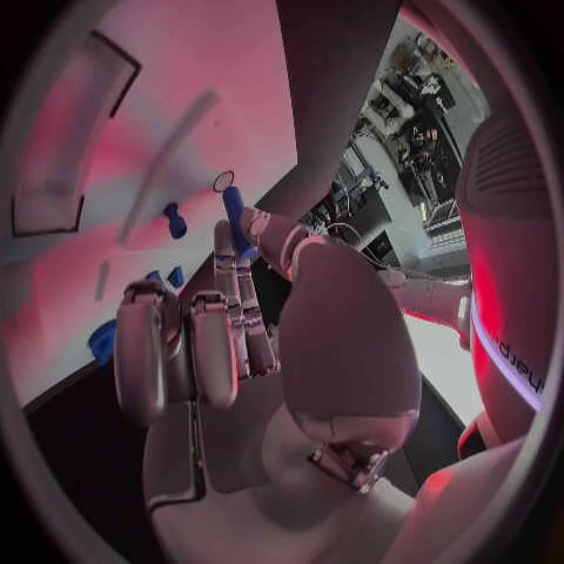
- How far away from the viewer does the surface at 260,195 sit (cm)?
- Somewhere near 21.5 centimetres.
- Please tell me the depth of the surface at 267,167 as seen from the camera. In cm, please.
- Depth: 16.8 centimetres.
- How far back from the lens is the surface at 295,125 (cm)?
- That's 13.8 centimetres.
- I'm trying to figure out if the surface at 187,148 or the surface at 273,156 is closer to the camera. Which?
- The surface at 187,148 is nearer the lens.
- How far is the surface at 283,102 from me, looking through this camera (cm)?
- It's roughly 10.1 centimetres from the lens.
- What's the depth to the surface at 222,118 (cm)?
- Around 8.0 centimetres.
